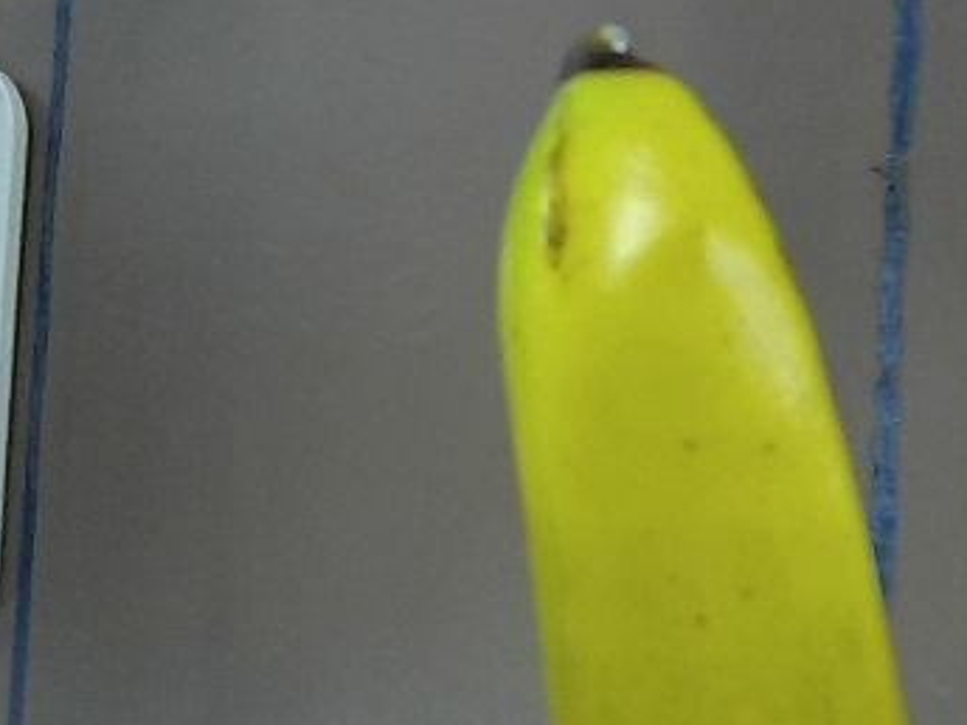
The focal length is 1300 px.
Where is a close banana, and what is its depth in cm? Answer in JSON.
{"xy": [729, 717], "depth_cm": 12.0}
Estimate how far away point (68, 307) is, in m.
0.587
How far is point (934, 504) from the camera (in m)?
0.394
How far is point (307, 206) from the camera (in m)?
0.521
